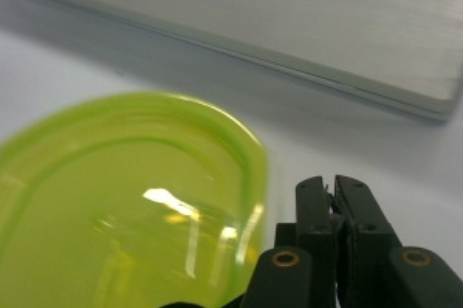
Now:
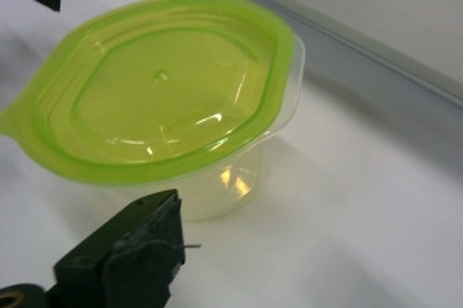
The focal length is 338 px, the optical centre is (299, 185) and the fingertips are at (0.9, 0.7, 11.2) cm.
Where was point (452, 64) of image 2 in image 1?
[254, 33]
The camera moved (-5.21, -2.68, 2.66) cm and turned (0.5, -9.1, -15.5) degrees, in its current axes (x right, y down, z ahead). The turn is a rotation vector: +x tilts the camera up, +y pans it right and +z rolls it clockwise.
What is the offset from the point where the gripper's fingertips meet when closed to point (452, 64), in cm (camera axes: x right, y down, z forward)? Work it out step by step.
Same point in image 1: (254, 33)
Lens distortion: small
With the camera's turn undone = (254, 33) rotated by (-0.5, 9.1, 15.5) degrees = (349, 37)
Disparity in x = 349 - 452 = -103 px
Pixels from centre = 349 - 299 = 50 px
Depth = (focal length × move right - pixels from centre × move ahead) / disparity = (338 × (-5.21) - 50 × 2.66) / (-103) = (-1760.98 - 133) / (-103) = -1893.98 / (-103) = 18.4 cm
Right of the camera = (x - centre x) × depth / focal length = (452 - 299) × 18.4 / 338 = 8.3 cm
Down from the camera = (y - centre y) × depth / focal length = (64 - 185) × 18.4 / 338 = -6.6 cm
Offset = (right, down, depth) - fingertips = (8.3, -6.6, 18.4) - (0.9, 0.7, 11.2) = (7.4, -7.3, 7.2) cm
Between the fingers? no
